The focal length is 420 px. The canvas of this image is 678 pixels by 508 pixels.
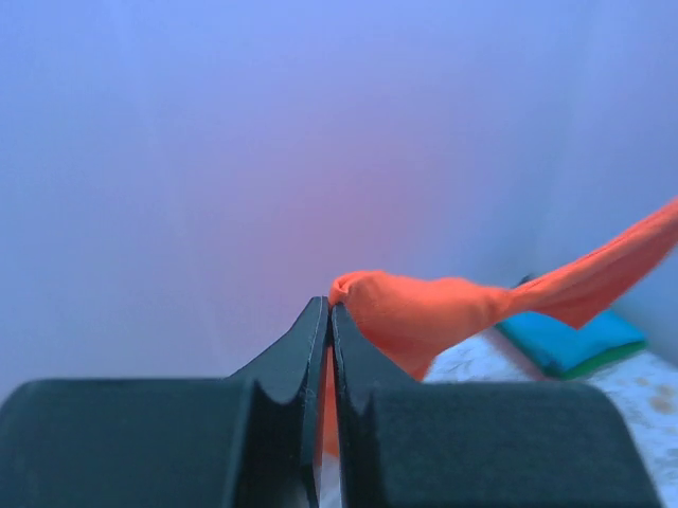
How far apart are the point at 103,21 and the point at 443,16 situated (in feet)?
1.525

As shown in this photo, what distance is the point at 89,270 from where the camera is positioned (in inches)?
20.30

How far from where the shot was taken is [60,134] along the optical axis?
0.442 metres

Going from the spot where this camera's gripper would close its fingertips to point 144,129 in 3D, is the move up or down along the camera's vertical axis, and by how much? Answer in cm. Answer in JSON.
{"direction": "up", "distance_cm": 16.7}

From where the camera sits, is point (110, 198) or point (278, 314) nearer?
point (110, 198)

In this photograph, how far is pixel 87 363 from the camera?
566 millimetres

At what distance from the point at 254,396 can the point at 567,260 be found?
1107 mm

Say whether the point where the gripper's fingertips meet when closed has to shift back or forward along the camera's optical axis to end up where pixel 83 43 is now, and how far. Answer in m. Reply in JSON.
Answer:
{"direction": "forward", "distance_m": 0.269}

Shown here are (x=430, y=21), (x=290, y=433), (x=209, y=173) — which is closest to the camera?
(x=290, y=433)

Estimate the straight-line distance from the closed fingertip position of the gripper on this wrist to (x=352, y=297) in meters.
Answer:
0.010

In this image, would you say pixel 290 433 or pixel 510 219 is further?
pixel 510 219

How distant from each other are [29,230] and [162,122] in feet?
0.635

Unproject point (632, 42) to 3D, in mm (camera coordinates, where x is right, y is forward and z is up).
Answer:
(539, 732, 384)

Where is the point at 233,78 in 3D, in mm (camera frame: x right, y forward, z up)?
(-119, 506, 219)

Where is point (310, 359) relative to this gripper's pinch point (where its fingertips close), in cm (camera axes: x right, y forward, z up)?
(-0.3, -5.9, -0.4)

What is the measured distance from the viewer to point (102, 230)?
503 millimetres

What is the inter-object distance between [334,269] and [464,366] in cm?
37.4

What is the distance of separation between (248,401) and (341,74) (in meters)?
0.604

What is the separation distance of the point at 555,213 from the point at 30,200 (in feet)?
3.303

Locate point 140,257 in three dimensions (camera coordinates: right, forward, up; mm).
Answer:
(-249, 541, 0)

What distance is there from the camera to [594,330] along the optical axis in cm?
83.9

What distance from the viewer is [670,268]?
2.603 feet

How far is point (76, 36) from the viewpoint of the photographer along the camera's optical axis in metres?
0.414

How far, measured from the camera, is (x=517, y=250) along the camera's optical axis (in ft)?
3.375

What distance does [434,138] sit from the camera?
2.355 ft

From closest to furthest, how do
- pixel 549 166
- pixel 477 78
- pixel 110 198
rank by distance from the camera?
pixel 110 198
pixel 477 78
pixel 549 166

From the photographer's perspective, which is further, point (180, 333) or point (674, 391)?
point (674, 391)
